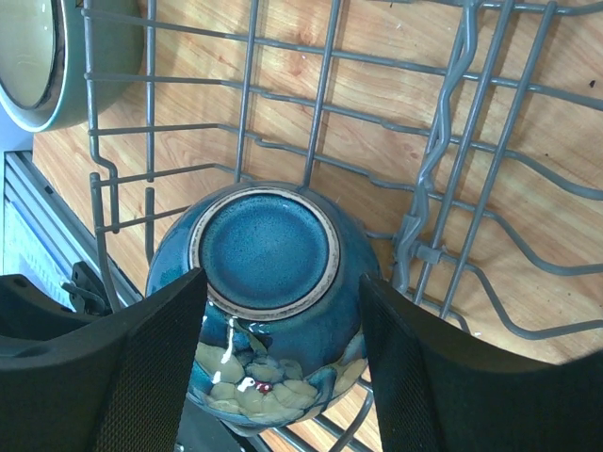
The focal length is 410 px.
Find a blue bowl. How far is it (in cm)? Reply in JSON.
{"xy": [280, 250], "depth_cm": 16.9}
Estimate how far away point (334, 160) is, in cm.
23.3
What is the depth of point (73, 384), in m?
0.061
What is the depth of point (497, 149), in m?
0.182
